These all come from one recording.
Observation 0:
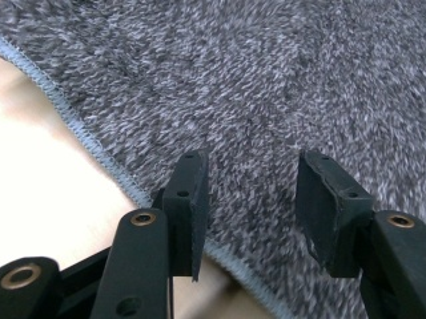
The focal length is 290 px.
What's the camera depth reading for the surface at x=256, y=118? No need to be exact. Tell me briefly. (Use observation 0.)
Estimated at 12 centimetres.
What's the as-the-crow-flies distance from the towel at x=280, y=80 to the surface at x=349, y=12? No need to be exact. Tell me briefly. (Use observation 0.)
8 centimetres or so.
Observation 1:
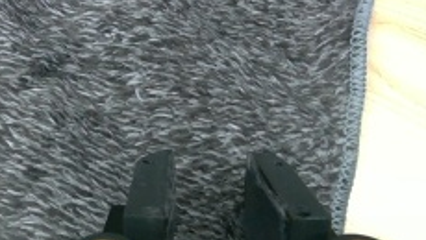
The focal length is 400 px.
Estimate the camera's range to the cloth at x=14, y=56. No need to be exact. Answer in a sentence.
It's about 11 centimetres away.
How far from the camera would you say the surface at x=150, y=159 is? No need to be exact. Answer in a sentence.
The depth is 9 centimetres.
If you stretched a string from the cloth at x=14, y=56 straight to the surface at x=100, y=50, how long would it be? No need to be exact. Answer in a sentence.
It's about 3 centimetres.
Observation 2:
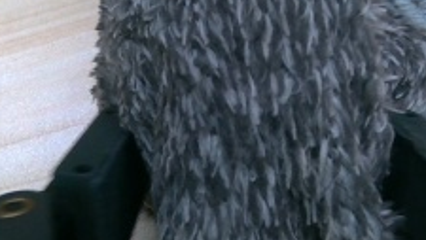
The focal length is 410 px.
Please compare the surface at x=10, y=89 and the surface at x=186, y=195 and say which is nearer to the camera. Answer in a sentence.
The surface at x=186, y=195 sits closer.
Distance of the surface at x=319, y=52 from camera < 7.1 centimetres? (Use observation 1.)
no
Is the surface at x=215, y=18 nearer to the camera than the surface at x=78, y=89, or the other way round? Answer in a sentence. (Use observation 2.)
The surface at x=215, y=18 is in front.
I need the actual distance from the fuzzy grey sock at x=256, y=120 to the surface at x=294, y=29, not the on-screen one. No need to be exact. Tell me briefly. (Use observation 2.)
Roughly 2 centimetres.
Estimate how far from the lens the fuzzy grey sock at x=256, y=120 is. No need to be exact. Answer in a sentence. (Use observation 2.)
The camera is 7 centimetres from the fuzzy grey sock at x=256, y=120.
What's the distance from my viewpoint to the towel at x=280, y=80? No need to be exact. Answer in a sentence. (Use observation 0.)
The towel at x=280, y=80 sits about 13 centimetres away.
